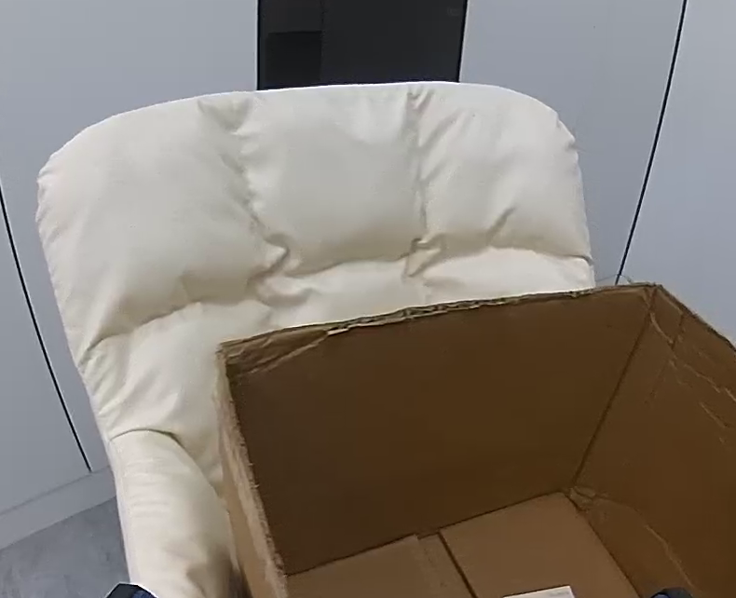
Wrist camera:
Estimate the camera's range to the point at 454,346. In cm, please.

Estimated at 31.6 centimeters.

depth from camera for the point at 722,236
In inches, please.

Somewhere near 51.2 inches.

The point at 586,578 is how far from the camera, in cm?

Maybe 38.8 centimeters.

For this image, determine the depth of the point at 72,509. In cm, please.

88.7 centimeters.

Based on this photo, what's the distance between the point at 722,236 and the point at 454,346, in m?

approx 1.335 meters

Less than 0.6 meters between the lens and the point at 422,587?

Yep.

